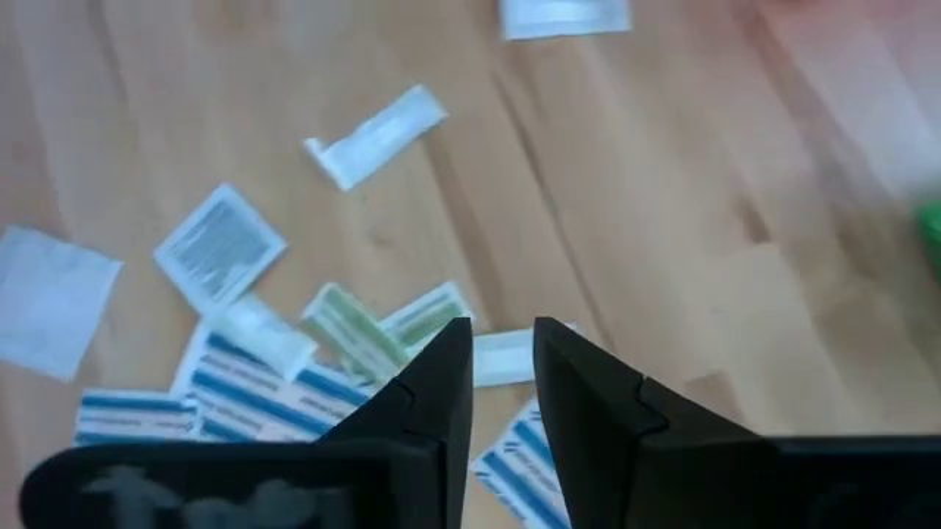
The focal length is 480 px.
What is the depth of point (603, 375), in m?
0.079
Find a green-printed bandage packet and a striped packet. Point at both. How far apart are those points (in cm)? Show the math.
Green-printed bandage packet: pixel (338, 321), depth: about 21.6 cm
Striped packet: pixel (122, 416), depth: about 21.5 cm
Difference in the image plane: about 10.8 cm
Depth difference = 21.6 - 21.5 = 0.1 cm
Distance = sqrt(difference in the image plane^2 + depth difference^2) = sqrt(10.8^2 + 0.1^2) = 10.8 cm
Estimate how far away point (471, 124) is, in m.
0.227
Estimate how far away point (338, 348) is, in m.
0.214
